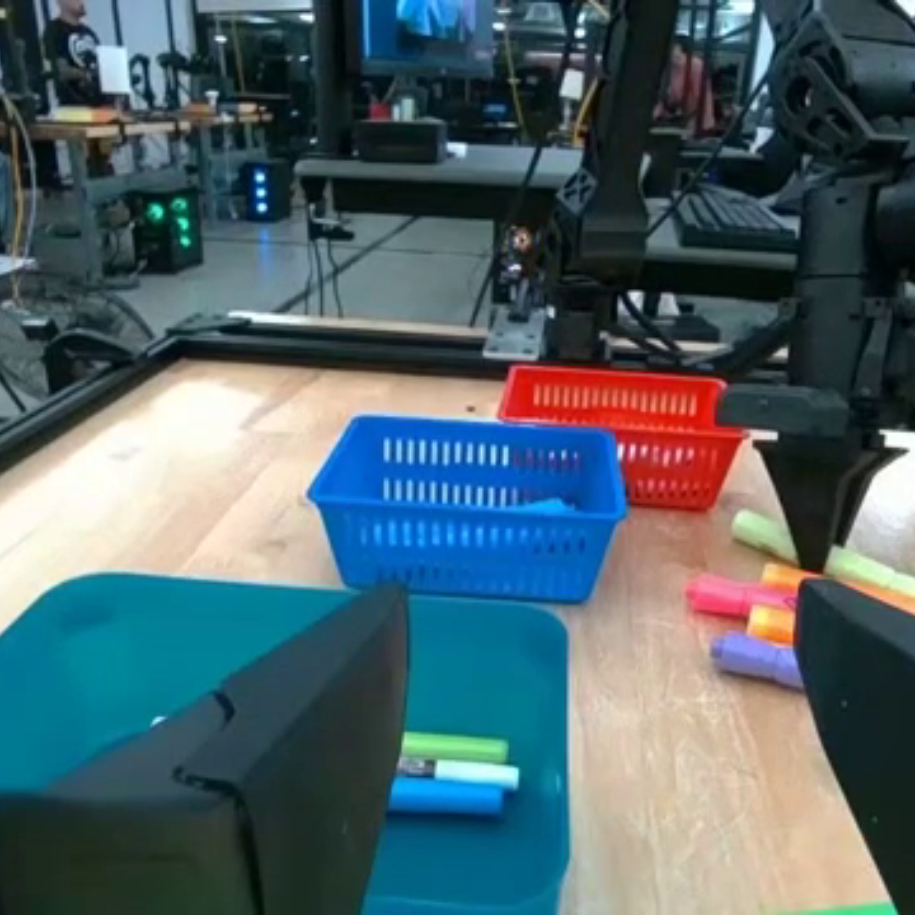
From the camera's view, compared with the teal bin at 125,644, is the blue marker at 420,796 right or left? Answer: Right
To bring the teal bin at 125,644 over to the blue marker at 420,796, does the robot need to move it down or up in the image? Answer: Down
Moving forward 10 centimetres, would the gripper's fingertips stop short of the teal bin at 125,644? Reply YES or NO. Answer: YES
